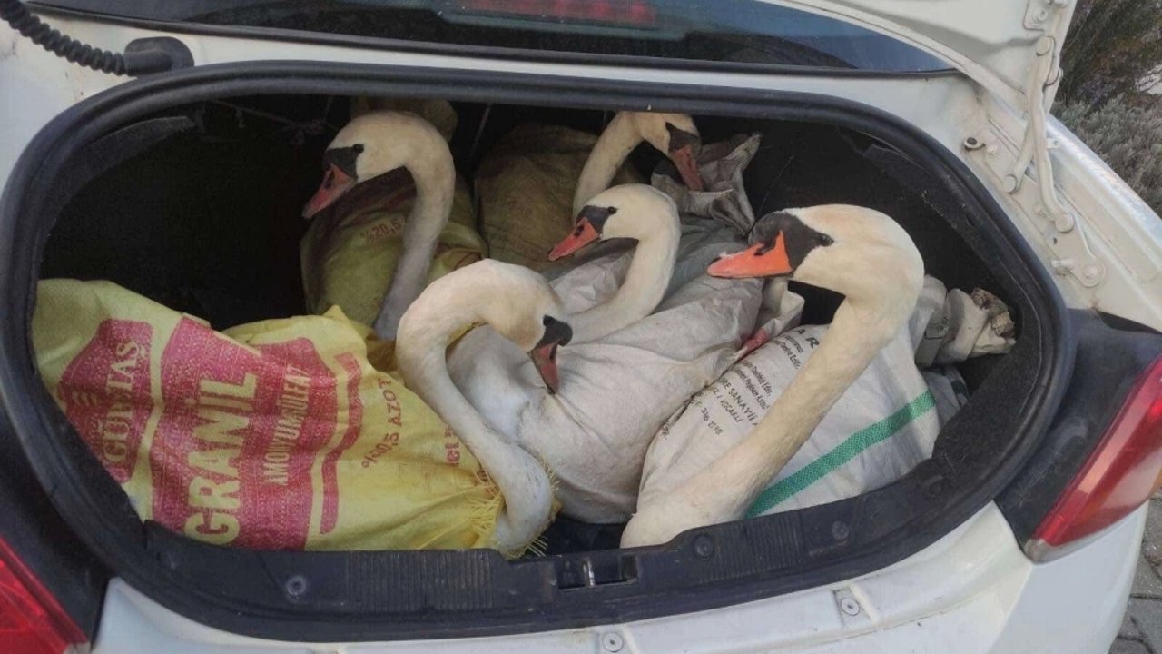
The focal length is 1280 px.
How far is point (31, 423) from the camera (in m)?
1.03
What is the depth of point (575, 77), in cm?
131.0
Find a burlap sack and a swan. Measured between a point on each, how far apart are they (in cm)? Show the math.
Burlap sack: at (260, 426), depth ≈ 132.1 cm
Swan: at (829, 371), depth ≈ 137.0 cm
Offset across the image ≈ 59.8 cm
Depth offset = 137.0 - 132.1 = 4.9 cm
Total distance = √(offset across the image² + depth offset²) = √(59.8² + 4.9²) = 60.0 cm
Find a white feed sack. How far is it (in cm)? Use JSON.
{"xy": [619, 361], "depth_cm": 165.7}
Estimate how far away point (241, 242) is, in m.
1.97
